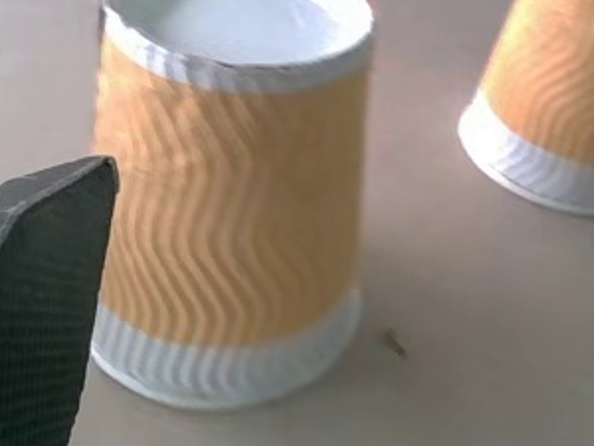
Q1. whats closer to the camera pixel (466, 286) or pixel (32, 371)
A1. pixel (32, 371)

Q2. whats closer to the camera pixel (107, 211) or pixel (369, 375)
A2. pixel (107, 211)

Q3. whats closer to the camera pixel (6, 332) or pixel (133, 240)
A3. pixel (6, 332)

